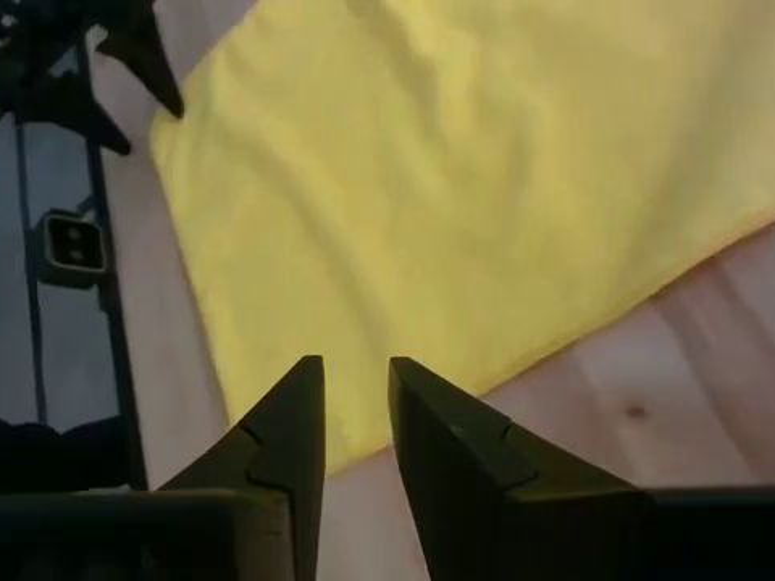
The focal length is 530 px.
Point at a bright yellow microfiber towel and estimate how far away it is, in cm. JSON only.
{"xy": [456, 167], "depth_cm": 25.0}
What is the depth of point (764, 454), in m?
0.17
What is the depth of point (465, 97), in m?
0.25
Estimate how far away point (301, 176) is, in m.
0.31
